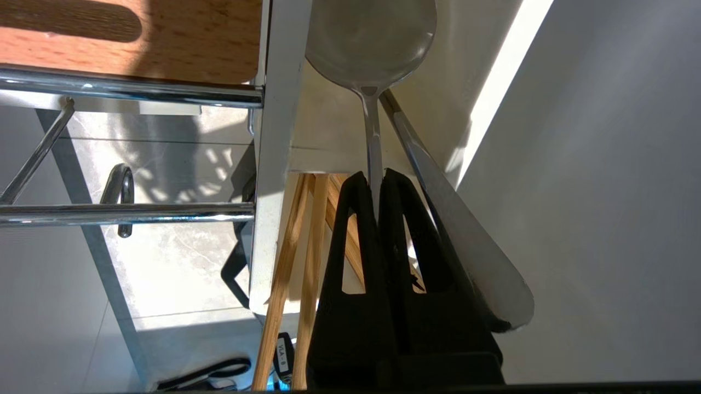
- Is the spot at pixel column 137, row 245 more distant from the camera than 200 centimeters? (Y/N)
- N
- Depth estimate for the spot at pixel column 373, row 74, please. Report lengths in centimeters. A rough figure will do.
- ~13 centimeters
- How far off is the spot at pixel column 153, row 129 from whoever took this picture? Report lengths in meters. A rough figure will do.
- ~0.70 meters
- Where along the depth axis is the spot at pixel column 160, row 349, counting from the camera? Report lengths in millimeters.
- ~1203 millimeters
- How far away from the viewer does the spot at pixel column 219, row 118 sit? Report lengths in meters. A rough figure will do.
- ~0.72 meters
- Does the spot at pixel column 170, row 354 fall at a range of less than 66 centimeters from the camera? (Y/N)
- N
